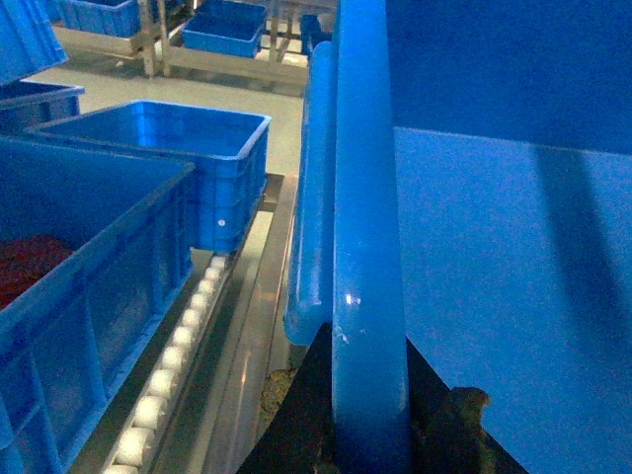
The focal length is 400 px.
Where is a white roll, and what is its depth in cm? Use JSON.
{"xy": [134, 444], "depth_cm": 35.1}
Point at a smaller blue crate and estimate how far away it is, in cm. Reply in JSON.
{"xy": [30, 104], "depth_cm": 76.2}
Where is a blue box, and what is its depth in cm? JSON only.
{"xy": [77, 331], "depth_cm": 31.0}
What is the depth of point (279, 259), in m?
0.644
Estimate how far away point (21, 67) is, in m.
0.767
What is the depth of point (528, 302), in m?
0.268
